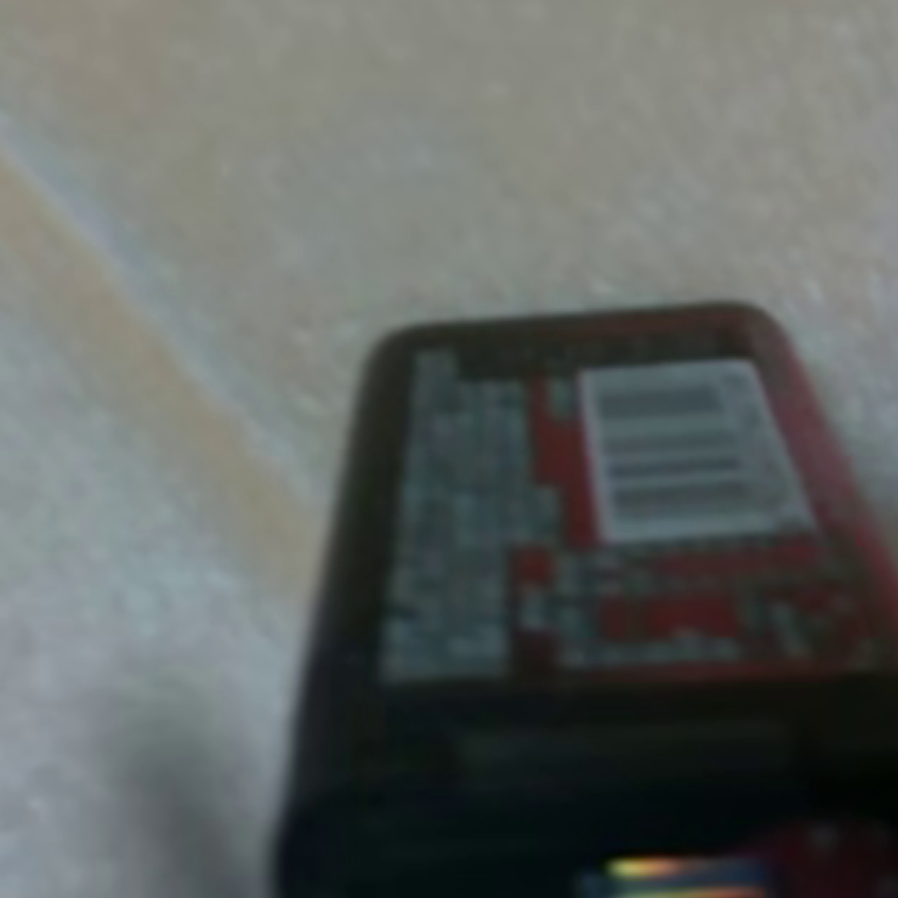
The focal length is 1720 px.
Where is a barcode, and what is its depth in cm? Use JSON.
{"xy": [681, 440], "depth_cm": 13.3}
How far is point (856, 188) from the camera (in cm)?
16.2
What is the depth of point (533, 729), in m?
0.098
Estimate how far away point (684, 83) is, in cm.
15.9
